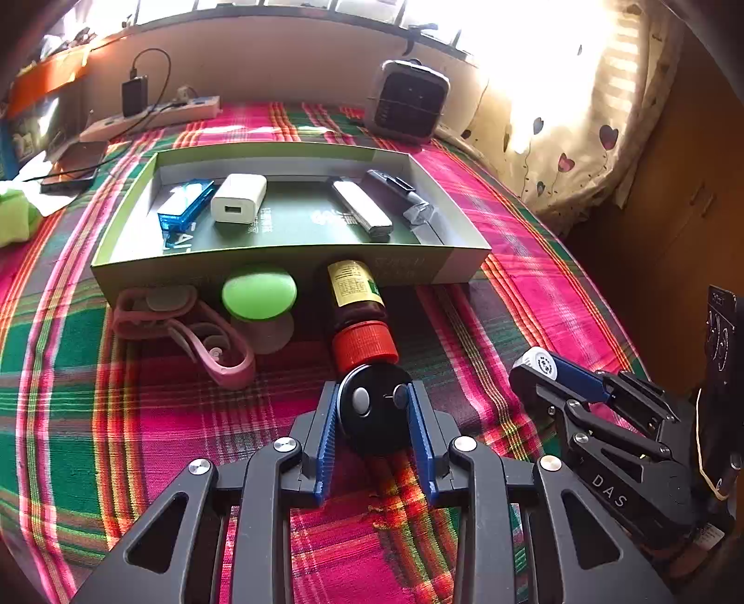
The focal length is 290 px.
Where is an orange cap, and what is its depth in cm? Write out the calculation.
Position in the image: (362, 343)
Edge pixels: (333, 353), (392, 339)
Size in pixels = √((392 - 333)² + (353 - 339)²) = 61 px
Actual size ≈ 2.6 cm
Depth = focal length × actual size / size in pixels = 290 × 2.6 / 61 = 12.4 cm
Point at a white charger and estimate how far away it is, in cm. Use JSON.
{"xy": [236, 202], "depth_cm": 16.5}
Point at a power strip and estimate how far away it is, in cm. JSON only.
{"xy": [205, 108], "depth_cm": 29.3}
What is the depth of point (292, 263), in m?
0.135
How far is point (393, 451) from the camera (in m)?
0.111
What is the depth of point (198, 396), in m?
0.109
